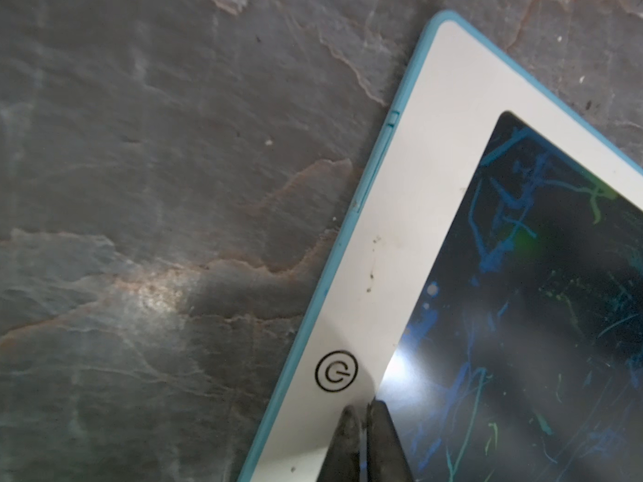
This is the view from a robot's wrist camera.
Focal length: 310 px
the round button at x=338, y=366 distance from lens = 9.0 cm
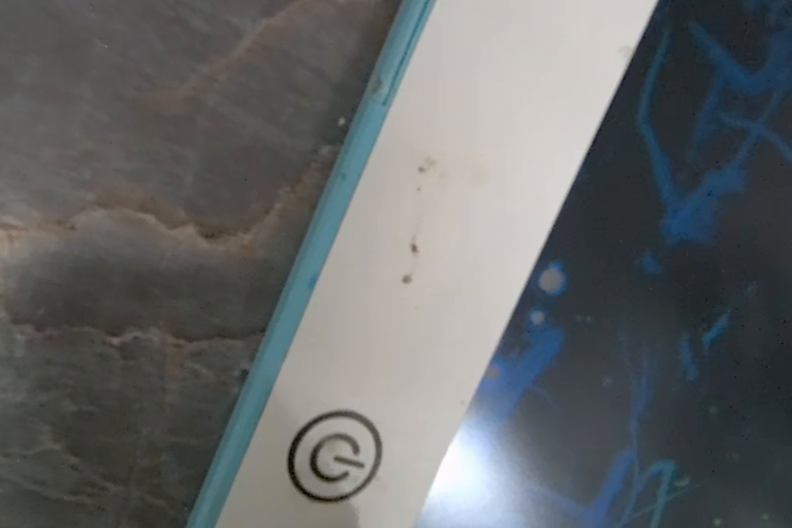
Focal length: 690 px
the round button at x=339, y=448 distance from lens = 9.2 cm
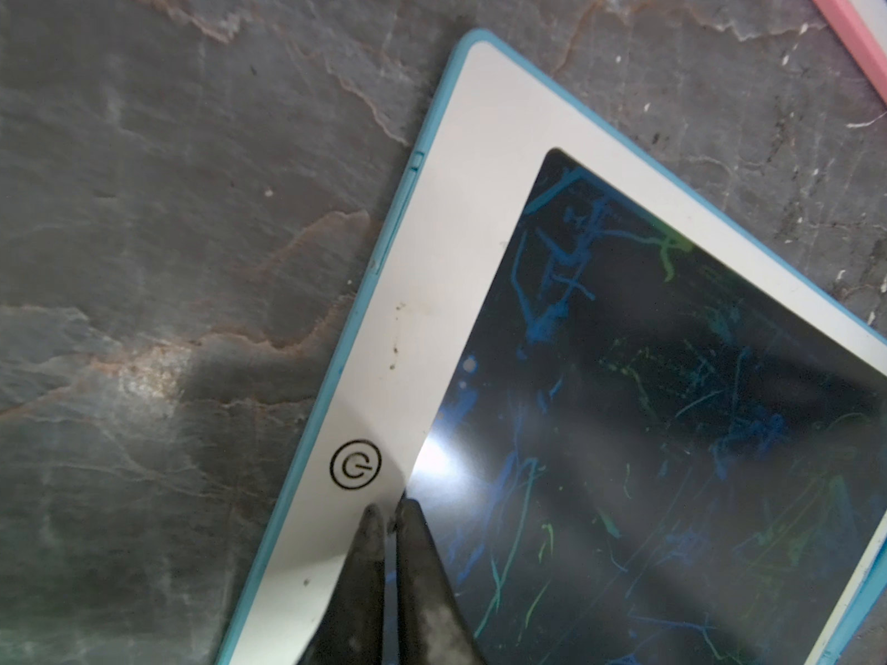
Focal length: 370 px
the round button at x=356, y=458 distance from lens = 9.2 cm
